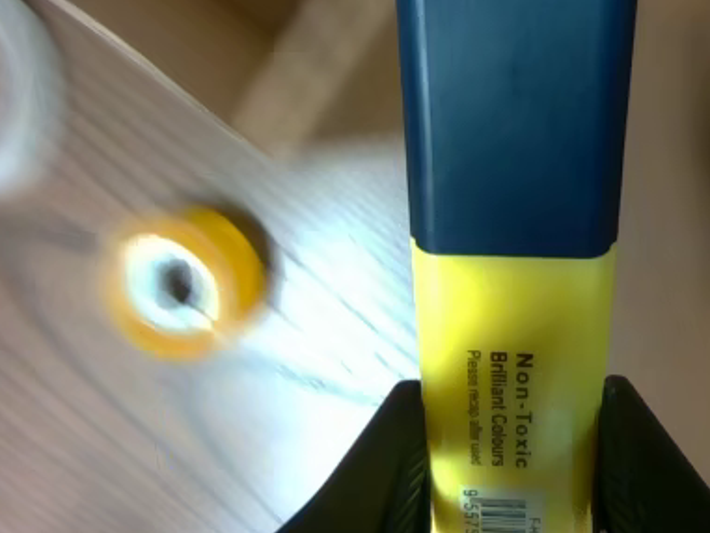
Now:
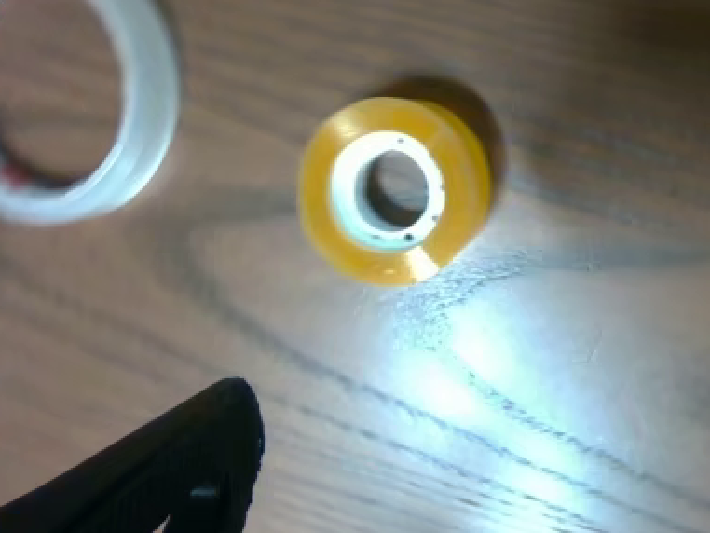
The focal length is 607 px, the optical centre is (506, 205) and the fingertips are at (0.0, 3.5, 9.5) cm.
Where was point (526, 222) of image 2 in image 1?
[273, 333]
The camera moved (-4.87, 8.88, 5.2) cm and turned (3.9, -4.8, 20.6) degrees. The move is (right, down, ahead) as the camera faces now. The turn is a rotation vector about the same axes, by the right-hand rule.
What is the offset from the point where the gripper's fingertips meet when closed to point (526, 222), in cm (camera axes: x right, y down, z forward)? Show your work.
Match in image 1: (273, 333)
Lens distortion: small
Corrected for the turn = (273, 333) rotated by (-3.9, 4.8, -20.6) degrees = (391, 437)
Shift in y = 437 - 222 = 215 px
Pixels from centre = 437 - 205 = 232 px
Depth = (focal length × move down - pixels from centre × move ahead) / shift = (607 × 8.88 - 232 × 5.2) / 215 = (5390.16 - 1206.4) / 215 = 4183.76 / 215 = 19.5 cm
Right of the camera = (x - centre x) × depth / focal length = (526 - 506) × 19.5 / 607 = 0.6 cm
Down from the camera = (y - centre y) × depth / focal length = (222 - 205) × 19.5 / 607 = 0.5 cm
Offset = (right, down, depth) - fingertips = (0.6, 0.5, 19.5) - (0.0, 3.5, 9.5) = (0.6, -3.0, 10.0) cm
Would closing now pinch that exact spot? no
